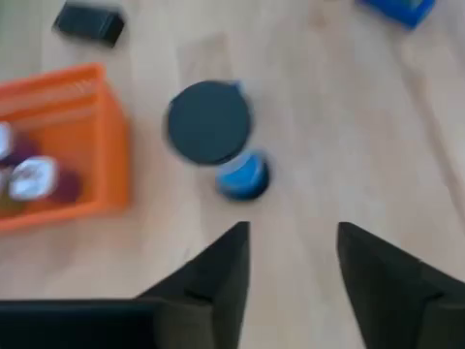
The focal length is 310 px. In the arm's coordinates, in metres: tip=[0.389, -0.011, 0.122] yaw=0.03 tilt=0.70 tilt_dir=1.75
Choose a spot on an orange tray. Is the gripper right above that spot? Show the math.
Orange tray: at (58, 106)
Going straight down, the gripper lands at: (300, 262)
Gap right in the image ≈ -0.191 m
Gap up in the image ≈ 0.123 m
Image right, in the arm's axes = (cos(yaw), sin(yaw)) = (cos(0.03), sin(0.03)) = (1.000, 0.030)
Image up, in the arm's axes = (-sin(yaw), cos(yaw)) = (-0.030, 1.000)
Move = gap right × image right + gap up × image up = -0.191 × (1.000, 0.030) + 0.123 × (-0.030, 1.000) = (-0.195, 0.117) m
New position = tip + move = (0.389, -0.011) + (-0.195, 0.117) = (0.194, 0.106) m
Length of the move = √((-0.195)² + 0.117²) = 0.227 m
Lined up (within 0.02 m)? 0.227 ≥ 0.02, so no
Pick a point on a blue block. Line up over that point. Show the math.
Blue block: at (409, 15)
Going straight down, the gripper lands at: (300, 262)
Gap right in the image ≈ 0.098 m
Gap up in the image ≈ 0.193 m
Image right, in the arm's axes = (cos(yaw), sin(yaw)) = (cos(0.03), sin(0.03)) = (1.000, 0.030)
Image up, in the arm's axes = (-sin(yaw), cos(yaw)) = (-0.030, 1.000)
Move = gap right × image right + gap up × image up = 0.098 × (1.000, 0.030) + 0.193 × (-0.030, 1.000) = (0.092, 0.196) m
New position = tip + move = (0.389, -0.011) + (0.092, 0.196) = (0.481, 0.185) m
Length of the move = √(0.092² + 0.196²) = 0.217 m
Already lined up (within 0.02 m)? 0.217 ≥ 0.02, so no
